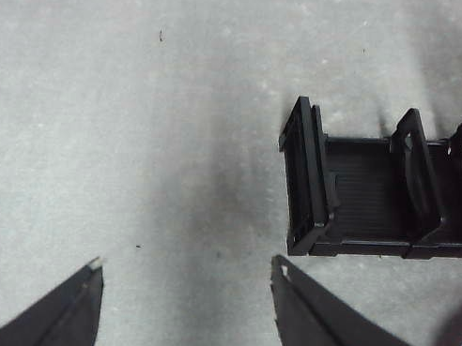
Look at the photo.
What is the remaining forward travel for the fingers to reach the rack near <350, 190>?
269 mm from the fingertips.
Is the rack near <350, 190> on the left or right of the gripper as seen in the photo?
Pretty sure it's right.
